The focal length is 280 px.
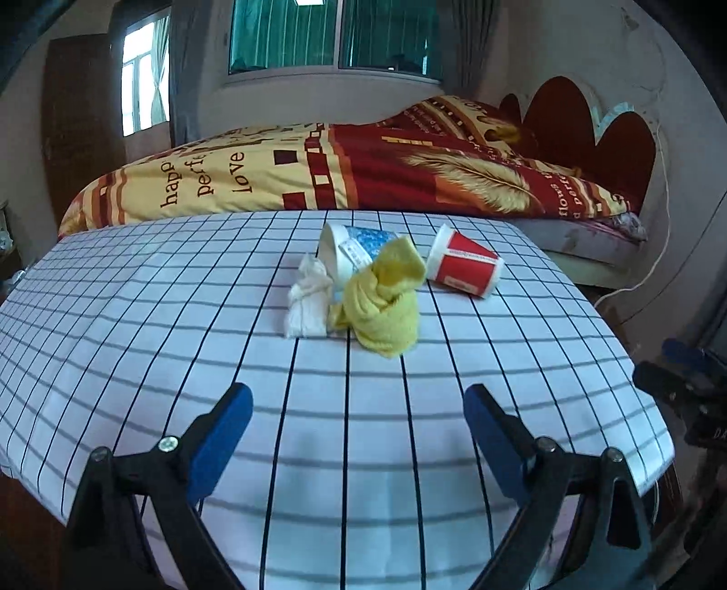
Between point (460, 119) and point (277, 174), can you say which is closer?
point (277, 174)

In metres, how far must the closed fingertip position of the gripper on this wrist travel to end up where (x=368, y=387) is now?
0.081

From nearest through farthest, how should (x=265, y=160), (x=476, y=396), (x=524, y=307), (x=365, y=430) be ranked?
(x=476, y=396) → (x=365, y=430) → (x=524, y=307) → (x=265, y=160)

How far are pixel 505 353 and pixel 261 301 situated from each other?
250 millimetres

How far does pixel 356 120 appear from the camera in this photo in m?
1.557

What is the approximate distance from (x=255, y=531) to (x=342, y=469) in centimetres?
7.0

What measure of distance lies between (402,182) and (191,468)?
0.538 m

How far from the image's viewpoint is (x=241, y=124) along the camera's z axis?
1503mm

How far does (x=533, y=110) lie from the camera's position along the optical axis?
1048mm

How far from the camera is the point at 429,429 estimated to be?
179 millimetres

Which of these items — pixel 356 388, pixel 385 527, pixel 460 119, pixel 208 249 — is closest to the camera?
pixel 385 527

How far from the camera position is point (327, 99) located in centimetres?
146.2

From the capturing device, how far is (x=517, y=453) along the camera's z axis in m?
0.063

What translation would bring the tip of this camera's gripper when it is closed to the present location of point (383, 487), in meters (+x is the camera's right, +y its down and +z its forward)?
(0.018, 0.075, 0.016)

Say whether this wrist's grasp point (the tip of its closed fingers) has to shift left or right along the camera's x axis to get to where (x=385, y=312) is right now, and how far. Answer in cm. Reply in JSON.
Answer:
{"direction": "right", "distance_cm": 2.3}

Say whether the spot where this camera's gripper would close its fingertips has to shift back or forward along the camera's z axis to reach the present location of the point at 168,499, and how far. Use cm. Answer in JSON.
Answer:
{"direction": "back", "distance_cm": 8.7}

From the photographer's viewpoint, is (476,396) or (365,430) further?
(365,430)

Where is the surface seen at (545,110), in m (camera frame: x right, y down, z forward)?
(1.043, -1.094, 0.948)

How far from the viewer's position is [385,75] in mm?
1375

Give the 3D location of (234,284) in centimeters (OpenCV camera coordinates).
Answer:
(-14.1, -3.0, 30.3)

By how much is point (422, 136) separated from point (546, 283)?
2.419 ft

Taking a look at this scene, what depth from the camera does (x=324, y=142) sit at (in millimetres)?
570

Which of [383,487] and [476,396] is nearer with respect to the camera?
[476,396]

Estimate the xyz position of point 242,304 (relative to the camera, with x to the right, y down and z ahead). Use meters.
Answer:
(-0.118, -0.006, 0.275)

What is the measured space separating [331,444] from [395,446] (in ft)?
0.142

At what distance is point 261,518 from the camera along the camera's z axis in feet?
0.408

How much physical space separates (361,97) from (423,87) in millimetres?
452
